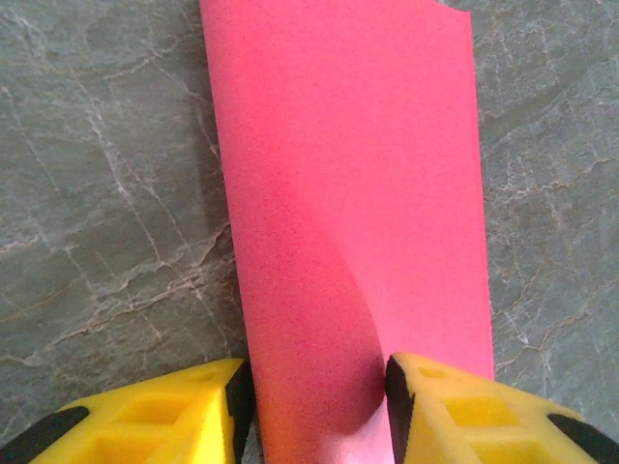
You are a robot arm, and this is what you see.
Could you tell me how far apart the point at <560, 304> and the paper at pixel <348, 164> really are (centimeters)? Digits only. 11
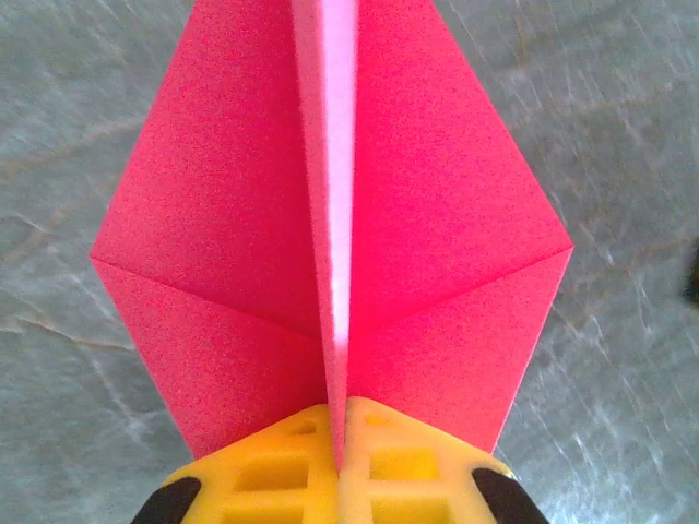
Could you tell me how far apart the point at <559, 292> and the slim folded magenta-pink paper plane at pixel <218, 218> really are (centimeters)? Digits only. 12
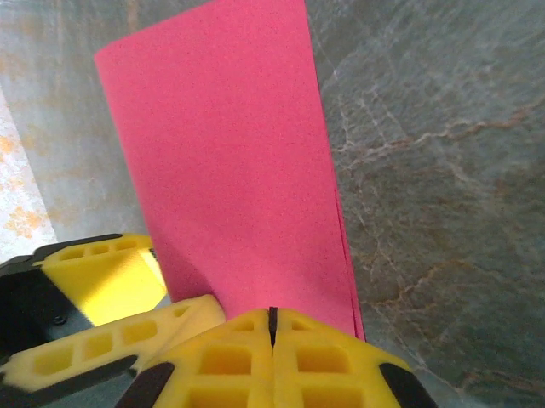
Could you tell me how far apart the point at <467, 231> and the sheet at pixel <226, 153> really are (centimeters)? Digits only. 7
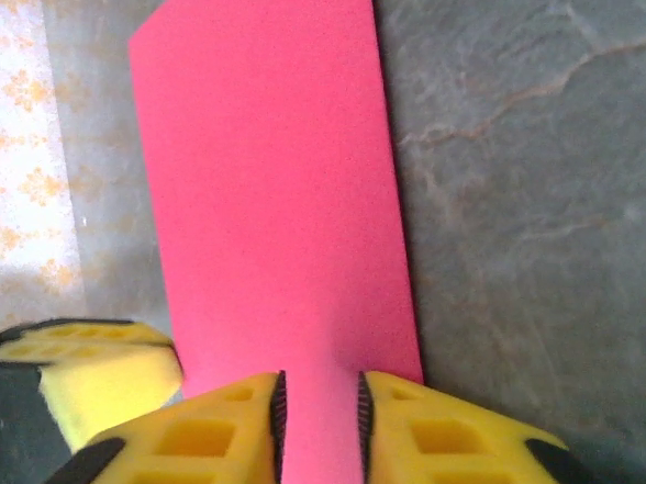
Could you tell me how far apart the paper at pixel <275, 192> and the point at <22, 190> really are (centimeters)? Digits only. 68
